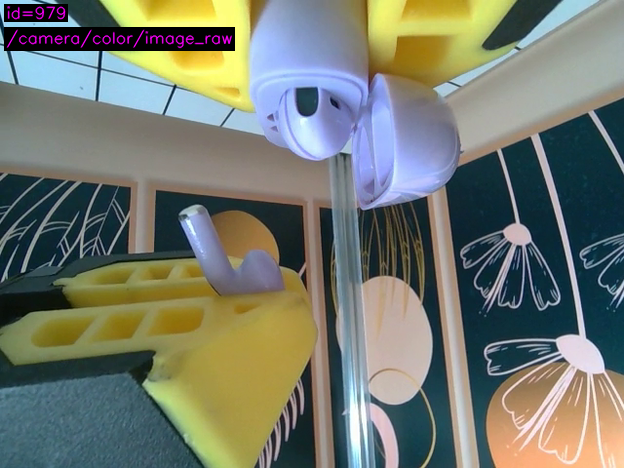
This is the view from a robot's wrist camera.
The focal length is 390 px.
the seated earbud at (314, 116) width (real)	13 millimetres
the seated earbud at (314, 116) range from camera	60 millimetres
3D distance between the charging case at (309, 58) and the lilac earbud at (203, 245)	50 millimetres
